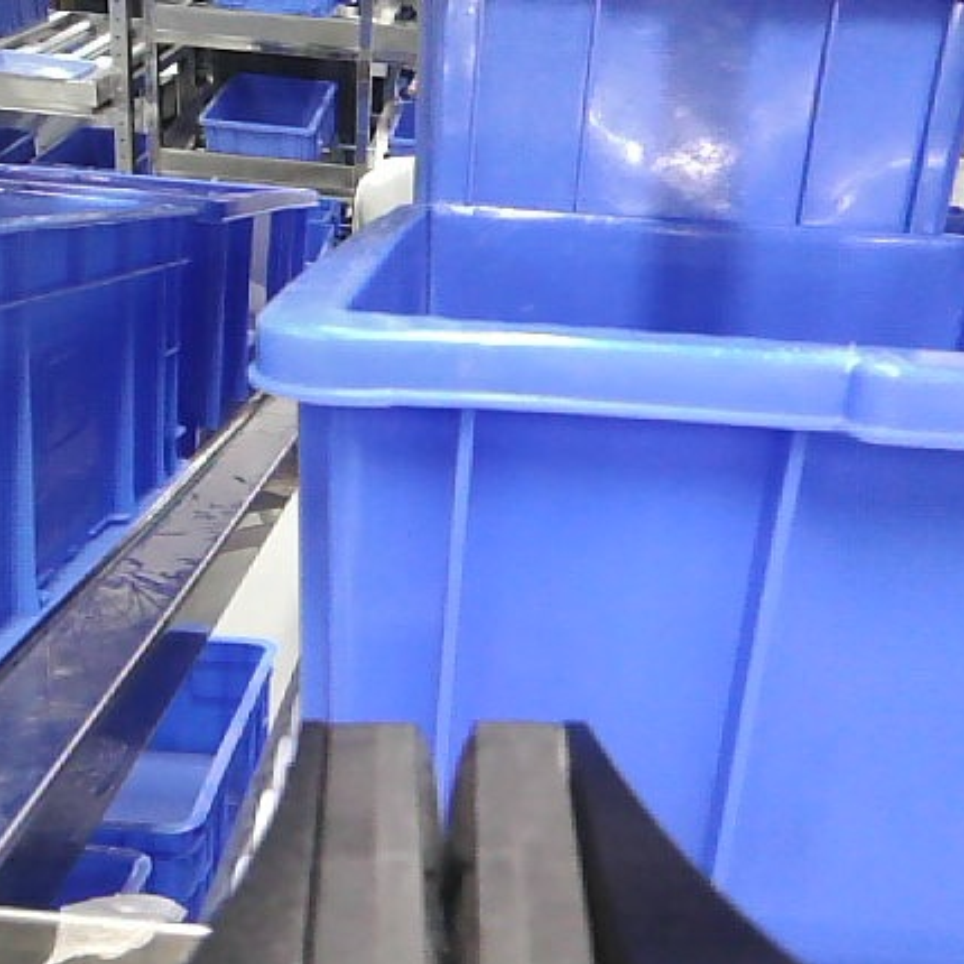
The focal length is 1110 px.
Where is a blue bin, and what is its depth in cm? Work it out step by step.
Location: (261, 113)
Endpoints: (206, 109), (335, 123)
Apparent span = √((335 - 206)² + (123 - 109)²) = 130 px
Actual span ≈ 31.9 cm
Depth = focal length · actual span / apparent span = 1110 · 31.9 / 130 = 272.4 cm
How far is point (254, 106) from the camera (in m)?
2.705
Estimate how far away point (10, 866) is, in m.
0.295
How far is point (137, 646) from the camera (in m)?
0.405
